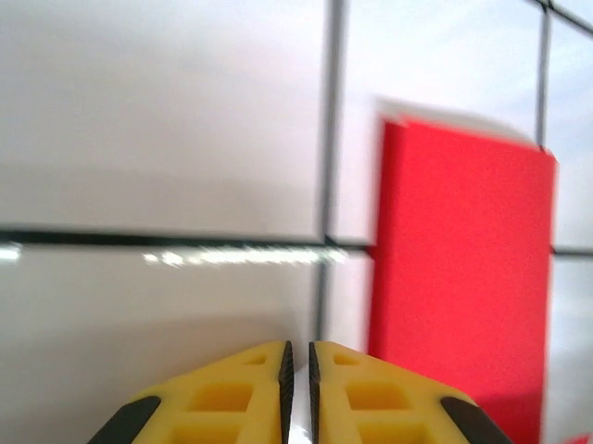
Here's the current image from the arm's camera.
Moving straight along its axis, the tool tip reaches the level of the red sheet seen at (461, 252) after 38 millimeters.
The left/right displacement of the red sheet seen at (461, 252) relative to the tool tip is 55 millimeters right.
